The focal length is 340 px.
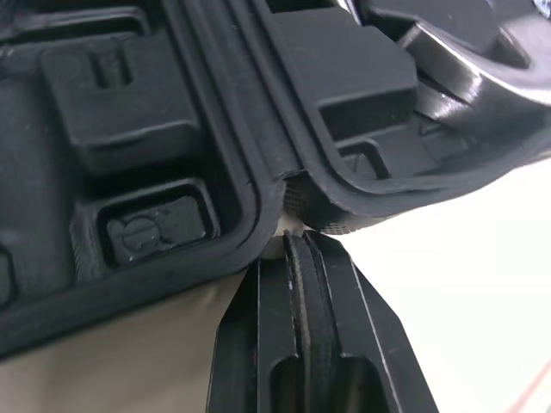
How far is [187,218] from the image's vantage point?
87mm

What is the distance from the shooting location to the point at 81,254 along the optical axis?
0.247 ft

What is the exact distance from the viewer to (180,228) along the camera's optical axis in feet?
0.283

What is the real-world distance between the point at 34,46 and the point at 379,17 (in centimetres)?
10.2

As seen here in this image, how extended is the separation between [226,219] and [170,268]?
0.019 meters

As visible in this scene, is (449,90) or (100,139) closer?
(100,139)

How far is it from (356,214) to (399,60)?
0.057 meters

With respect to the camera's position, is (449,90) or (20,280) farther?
(449,90)

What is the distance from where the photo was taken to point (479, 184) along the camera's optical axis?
3.36 inches

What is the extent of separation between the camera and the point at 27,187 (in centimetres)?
7.6

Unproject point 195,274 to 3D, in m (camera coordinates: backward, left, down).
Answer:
(-0.063, 0.014, 0.012)

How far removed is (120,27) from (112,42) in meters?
0.017

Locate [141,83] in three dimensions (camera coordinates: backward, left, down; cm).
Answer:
(-8.5, 3.3, -3.2)

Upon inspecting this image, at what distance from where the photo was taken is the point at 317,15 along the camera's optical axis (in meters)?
0.098

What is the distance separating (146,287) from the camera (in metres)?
0.061

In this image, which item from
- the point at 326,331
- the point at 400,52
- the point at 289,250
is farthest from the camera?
the point at 400,52

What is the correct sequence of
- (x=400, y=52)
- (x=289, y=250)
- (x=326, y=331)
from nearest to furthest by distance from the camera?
(x=326, y=331), (x=289, y=250), (x=400, y=52)

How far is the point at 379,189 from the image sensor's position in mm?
75

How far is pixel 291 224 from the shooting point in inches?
3.76

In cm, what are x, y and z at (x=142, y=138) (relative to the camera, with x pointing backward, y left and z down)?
(-8.1, 3.1, -1.7)

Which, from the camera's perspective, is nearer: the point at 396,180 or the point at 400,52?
the point at 396,180

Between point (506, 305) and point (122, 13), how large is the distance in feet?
0.490

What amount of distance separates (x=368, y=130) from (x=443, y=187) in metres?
0.031
